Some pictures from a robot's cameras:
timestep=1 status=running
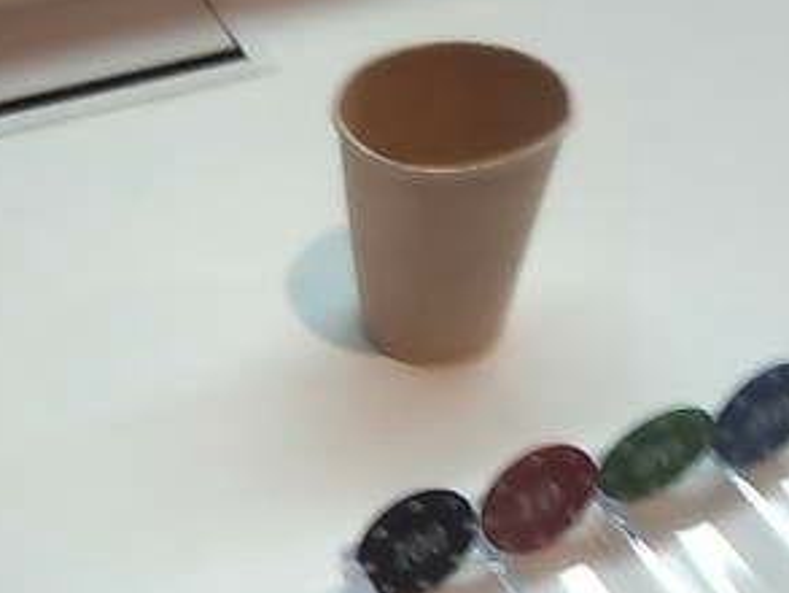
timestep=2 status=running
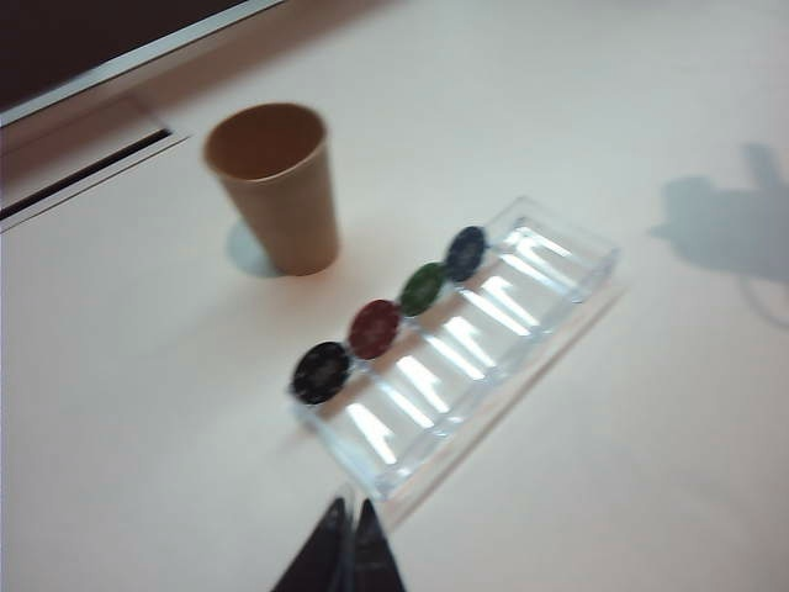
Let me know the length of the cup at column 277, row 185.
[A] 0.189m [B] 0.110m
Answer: B
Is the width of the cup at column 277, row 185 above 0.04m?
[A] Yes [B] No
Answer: A
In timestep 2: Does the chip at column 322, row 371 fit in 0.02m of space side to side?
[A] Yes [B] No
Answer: B
